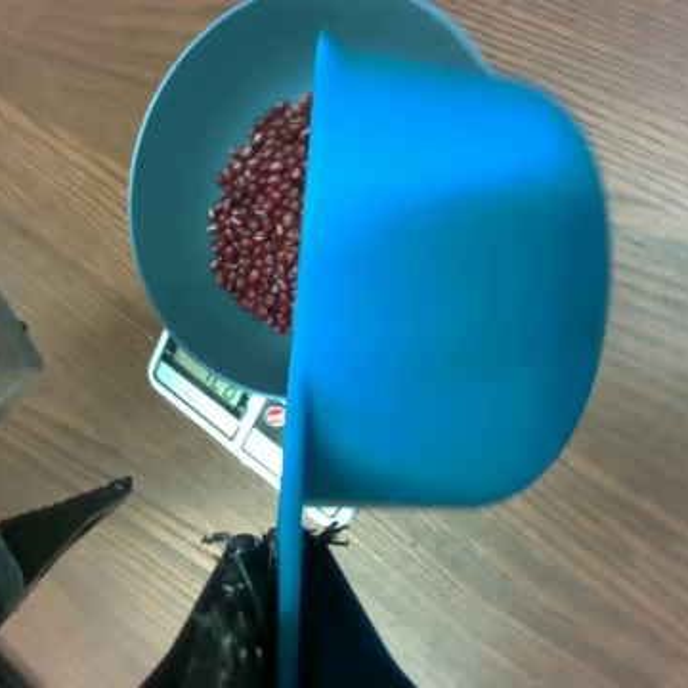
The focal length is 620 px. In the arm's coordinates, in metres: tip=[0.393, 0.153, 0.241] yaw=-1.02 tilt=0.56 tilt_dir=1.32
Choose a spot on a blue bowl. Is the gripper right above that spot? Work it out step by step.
Blue bowl: at (245, 67)
Where the gripper would land: (483, 394)
Offset right in the picture ≈ -0.100 m
Offset up in the picture ≈ 0.154 m
Picture right, in the arm's axes = (cos(yaw), sin(yaw)) = (cos(-1.02), sin(-1.02)) = (0.523, -0.852)
Picture up, in the arm's axes = (-sin(yaw), cos(yaw)) = (0.852, 0.523)
Move = offset right · picture right + offset up · picture up = -0.100 · (0.523, -0.852) + 0.154 · (0.852, 0.523) = (0.079, 0.166) m
Target = tip + move = (0.393, 0.153) + (0.079, 0.166) = (0.472, 0.319) m
Distance to move = √(0.079² + 0.166²) = 0.184 m
Lined up (within 0.02 m)? 0.184 ≥ 0.02, so no
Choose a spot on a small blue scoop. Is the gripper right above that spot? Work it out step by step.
Small blue scoop: at (453, 304)
Where the gripper would land: (483, 394)
Offset right in the picture ≈ 0.021 m (as if seen from straight overhead; perspective puts the point's pixel left of the landing spot)
Offset up in the picture ≈ 0.041 m
Picture right, in the arm's axes = (cos(yaw), sin(yaw)) = (cos(-1.02), sin(-1.02)) = (0.523, -0.852)
Picture up, in the arm's axes = (-sin(yaw), cos(yaw)) = (0.852, 0.523)
Move = offset right · picture right + offset up · picture up = 0.021 · (0.523, -0.852) + 0.041 · (0.852, 0.523) = (0.046, 0.004) m
Target = tip + move = (0.393, 0.153) + (0.046, 0.004) = (0.439, 0.157) m
Distance to move = √(0.046² + 0.004²) = 0.046 m
Lined up (within 0.02 m)? 0.046 ≥ 0.02, so no
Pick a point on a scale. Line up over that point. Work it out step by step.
Scale: at (241, 417)
Where the gripper would land: (483, 394)
Offset right in the picture ≈ -0.133 m
Offset up in the picture ≈ -0.018 m
Picture right, in the arm's axes = (cos(yaw), sin(yaw)) = (cos(-1.02), sin(-1.02)) = (0.523, -0.852)
Picture up, in the arm's axes = (-sin(yaw), cos(yaw)) = (0.852, 0.523)
Move = offset right · picture right + offset up · picture up = -0.133 · (0.523, -0.852) + (-0.018) · (0.852, 0.523) = (-0.085, 0.104) m
Target = tip + move = (0.393, 0.153) + (-0.085, 0.104) = (0.308, 0.257) m
Distance to move = √((-0.085)² + 0.104²) = 0.134 m
Lined up already (within 0.02 m)? 0.134 ≥ 0.02, so no
